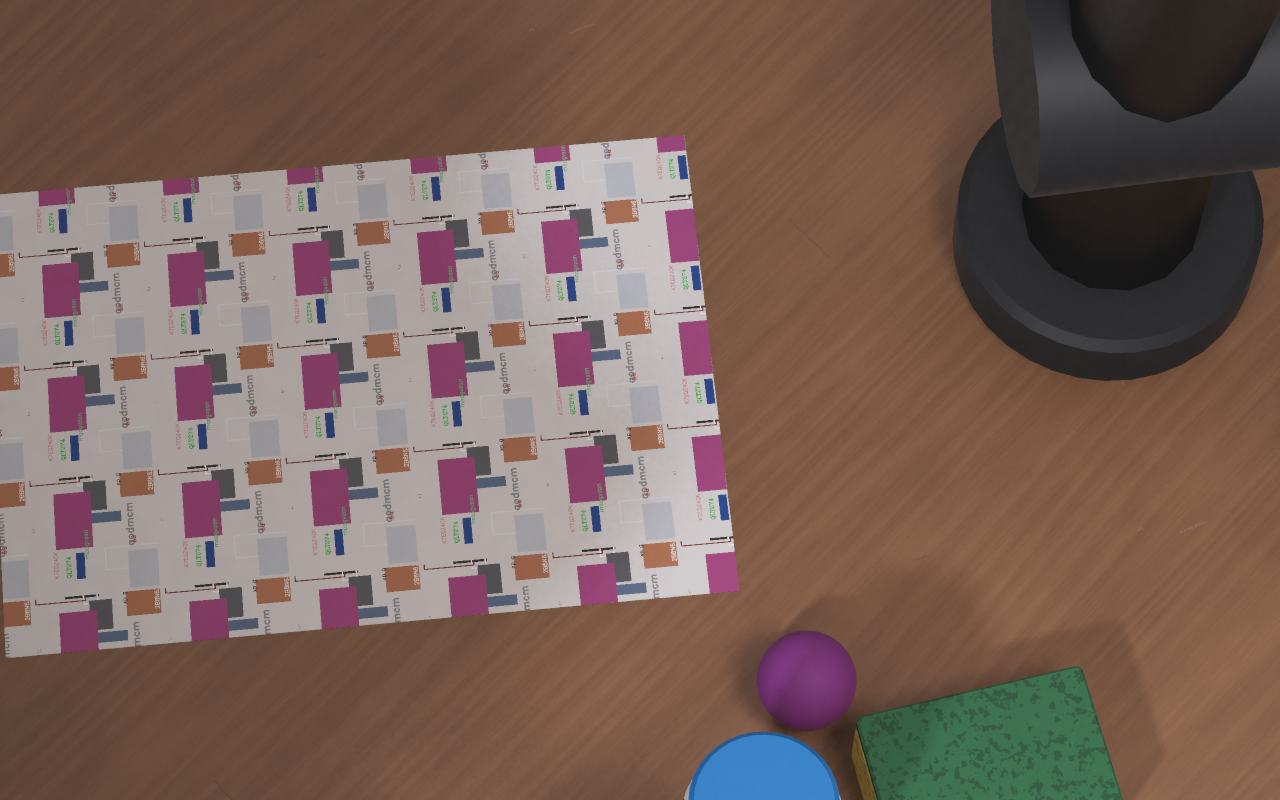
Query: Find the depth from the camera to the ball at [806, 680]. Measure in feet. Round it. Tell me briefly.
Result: Looks like 5 feet.
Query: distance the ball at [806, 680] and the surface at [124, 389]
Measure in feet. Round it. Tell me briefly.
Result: Roughly 1 foot.
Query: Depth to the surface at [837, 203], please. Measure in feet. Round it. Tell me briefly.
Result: Close to 6 feet.
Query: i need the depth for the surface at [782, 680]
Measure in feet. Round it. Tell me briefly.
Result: 6 feet or so.
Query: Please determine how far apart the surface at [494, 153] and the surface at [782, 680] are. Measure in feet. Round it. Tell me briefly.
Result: Straight line: 1 foot.
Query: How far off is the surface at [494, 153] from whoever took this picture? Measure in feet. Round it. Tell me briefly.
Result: 6 feet.
